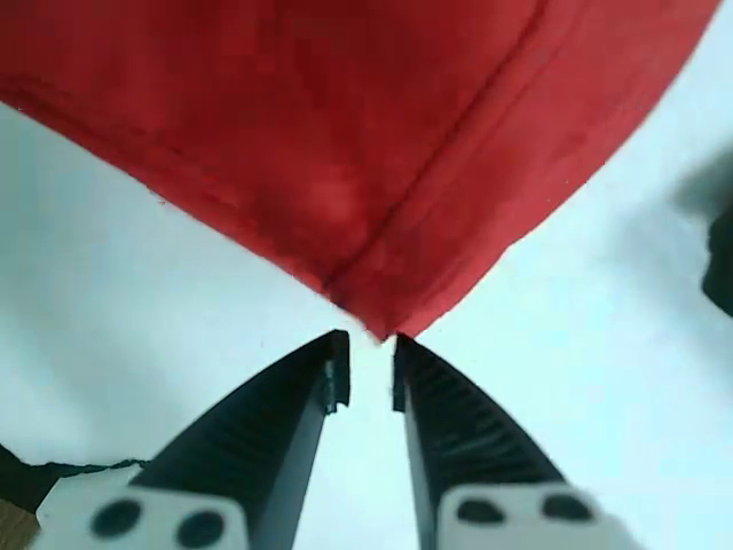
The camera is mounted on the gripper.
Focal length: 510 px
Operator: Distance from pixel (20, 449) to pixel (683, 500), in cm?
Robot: About 27.7 cm.
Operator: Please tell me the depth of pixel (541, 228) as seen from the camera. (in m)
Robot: Its depth is about 0.146 m.
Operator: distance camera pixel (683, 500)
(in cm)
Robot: About 19.8 cm from the camera.
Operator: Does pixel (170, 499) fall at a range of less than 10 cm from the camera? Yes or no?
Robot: yes
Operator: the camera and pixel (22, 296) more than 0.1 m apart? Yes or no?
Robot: yes
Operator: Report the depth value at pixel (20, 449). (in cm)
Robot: Maybe 22.7 cm.
